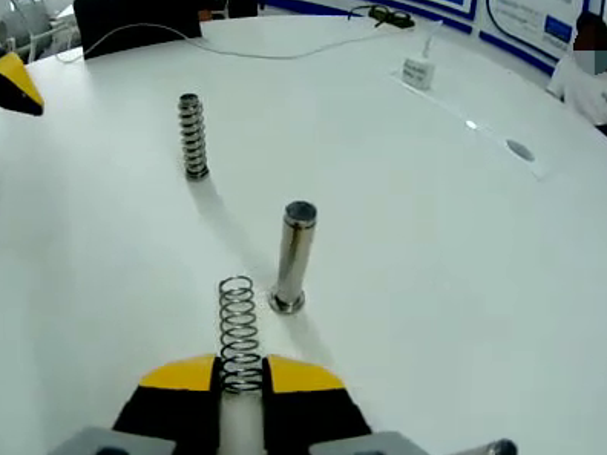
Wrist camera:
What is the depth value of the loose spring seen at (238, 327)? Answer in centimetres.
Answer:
13.7 centimetres
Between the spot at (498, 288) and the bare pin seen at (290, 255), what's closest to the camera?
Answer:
The bare pin seen at (290, 255)
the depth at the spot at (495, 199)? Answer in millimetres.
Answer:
232 millimetres
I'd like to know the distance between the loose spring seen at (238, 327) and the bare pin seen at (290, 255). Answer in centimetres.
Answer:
4.5 centimetres
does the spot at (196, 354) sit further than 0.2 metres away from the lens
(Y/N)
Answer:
N
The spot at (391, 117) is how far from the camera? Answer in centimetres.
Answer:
30.9 centimetres
